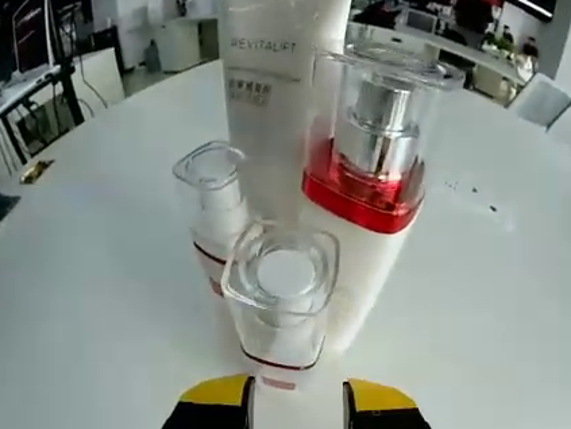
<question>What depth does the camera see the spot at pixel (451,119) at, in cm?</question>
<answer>44.9</answer>
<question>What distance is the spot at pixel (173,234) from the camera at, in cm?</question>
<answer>23.6</answer>
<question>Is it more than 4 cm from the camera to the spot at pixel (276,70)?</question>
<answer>yep</answer>
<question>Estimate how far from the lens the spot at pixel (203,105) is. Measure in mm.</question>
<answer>442</answer>
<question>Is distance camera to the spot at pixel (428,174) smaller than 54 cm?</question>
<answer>yep</answer>
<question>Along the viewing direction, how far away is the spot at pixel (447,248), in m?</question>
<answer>0.225</answer>
